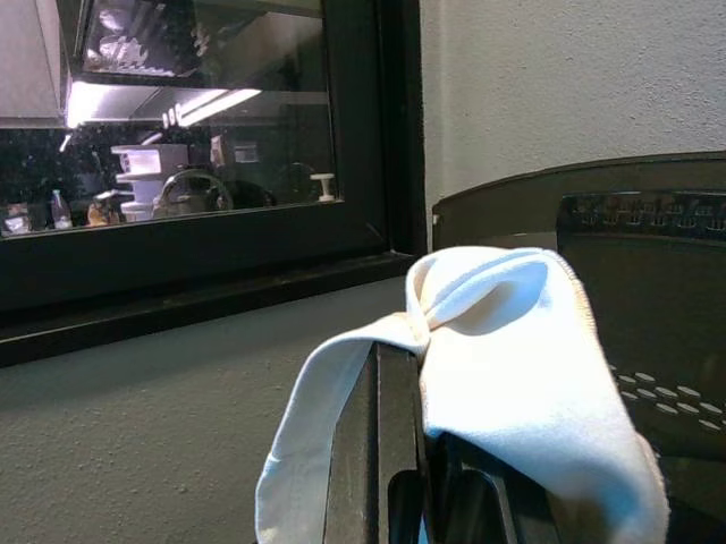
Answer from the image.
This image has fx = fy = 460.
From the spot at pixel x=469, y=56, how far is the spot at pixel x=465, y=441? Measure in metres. 0.628
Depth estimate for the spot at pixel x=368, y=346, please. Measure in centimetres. 9.1
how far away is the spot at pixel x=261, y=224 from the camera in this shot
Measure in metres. 0.568
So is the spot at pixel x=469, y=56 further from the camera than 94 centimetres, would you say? No.
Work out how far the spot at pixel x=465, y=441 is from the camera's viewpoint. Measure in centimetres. 7.0
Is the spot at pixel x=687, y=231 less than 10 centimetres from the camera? No.
